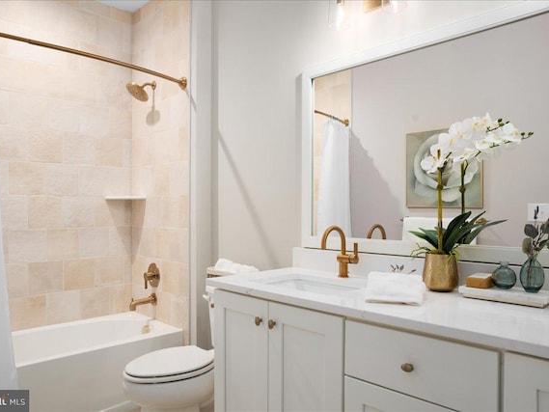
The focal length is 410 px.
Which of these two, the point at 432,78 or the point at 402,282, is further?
the point at 432,78

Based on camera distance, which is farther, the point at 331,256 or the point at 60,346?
the point at 60,346

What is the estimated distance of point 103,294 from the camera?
3004 mm

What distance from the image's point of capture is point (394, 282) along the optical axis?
4.31 feet

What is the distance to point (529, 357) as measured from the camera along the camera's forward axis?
92 centimetres

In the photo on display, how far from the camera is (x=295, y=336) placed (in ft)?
4.55

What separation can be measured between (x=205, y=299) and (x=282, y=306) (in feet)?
3.99

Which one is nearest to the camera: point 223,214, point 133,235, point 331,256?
point 331,256

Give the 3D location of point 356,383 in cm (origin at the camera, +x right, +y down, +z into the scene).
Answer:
(24, 52, 121)

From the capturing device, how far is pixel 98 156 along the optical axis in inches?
118

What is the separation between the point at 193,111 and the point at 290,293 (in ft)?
5.11

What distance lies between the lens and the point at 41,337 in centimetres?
261

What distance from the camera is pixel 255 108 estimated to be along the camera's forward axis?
233 centimetres

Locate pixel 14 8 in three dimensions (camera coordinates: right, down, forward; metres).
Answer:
(-1.64, -1.25, 2.60)

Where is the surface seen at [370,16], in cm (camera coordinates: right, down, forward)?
(42, -82, 181)

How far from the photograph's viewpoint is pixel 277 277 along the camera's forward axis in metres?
1.81

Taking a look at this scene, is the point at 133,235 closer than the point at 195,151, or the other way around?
the point at 195,151

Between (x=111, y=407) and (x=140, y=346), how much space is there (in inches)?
14.0

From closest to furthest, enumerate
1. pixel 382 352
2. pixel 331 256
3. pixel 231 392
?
pixel 382 352
pixel 231 392
pixel 331 256

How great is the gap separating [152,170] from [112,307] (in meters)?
1.06

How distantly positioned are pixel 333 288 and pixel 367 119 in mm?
747

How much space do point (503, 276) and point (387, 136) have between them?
710 millimetres

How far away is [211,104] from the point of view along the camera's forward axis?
262 centimetres
